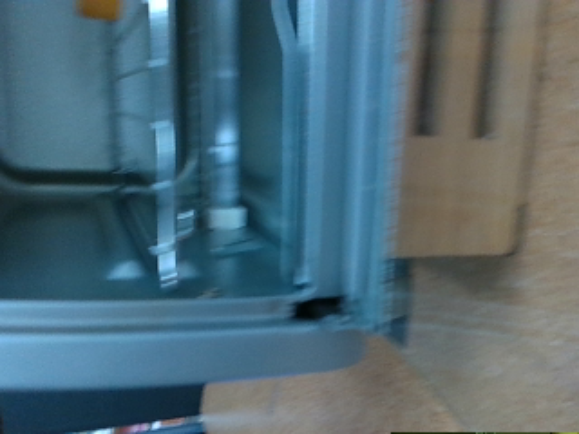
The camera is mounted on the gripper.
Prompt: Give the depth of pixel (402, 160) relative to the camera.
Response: 0.189 meters

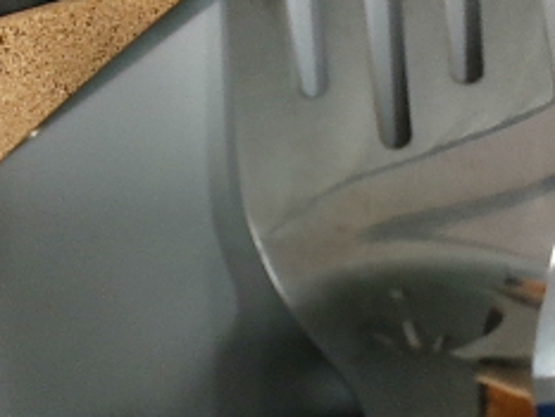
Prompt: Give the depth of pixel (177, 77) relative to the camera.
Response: 0.106 meters

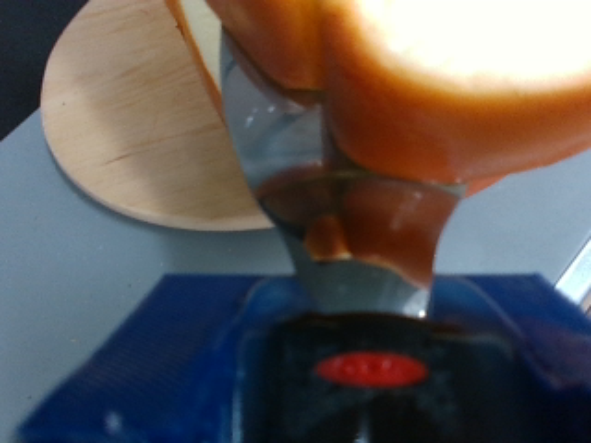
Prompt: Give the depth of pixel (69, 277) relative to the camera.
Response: 0.180 meters

